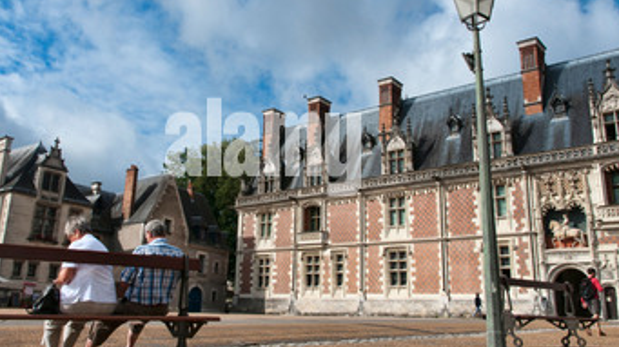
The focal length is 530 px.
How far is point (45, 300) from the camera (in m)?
4.777
